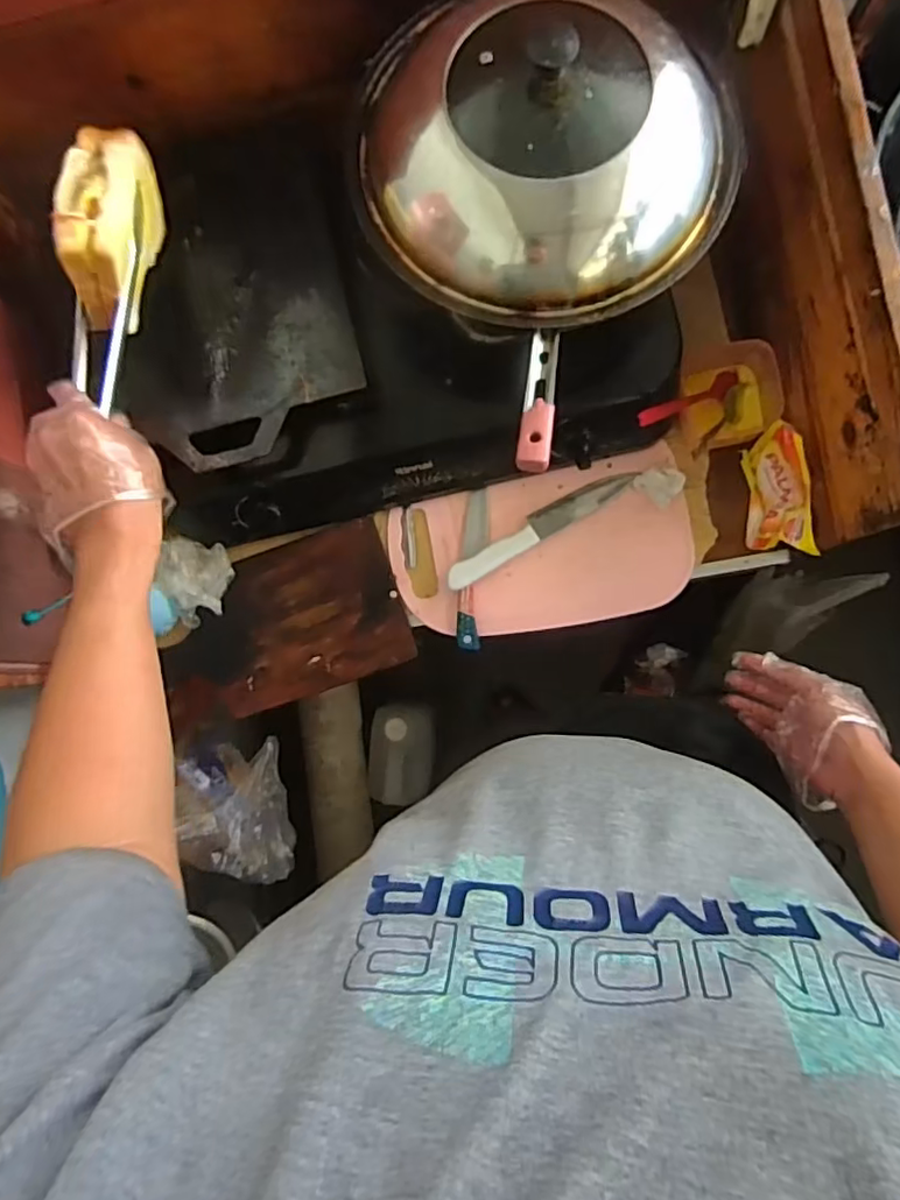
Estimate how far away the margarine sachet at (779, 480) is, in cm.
69.9
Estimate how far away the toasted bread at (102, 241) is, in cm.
57.9
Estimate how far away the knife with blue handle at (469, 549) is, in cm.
76.8
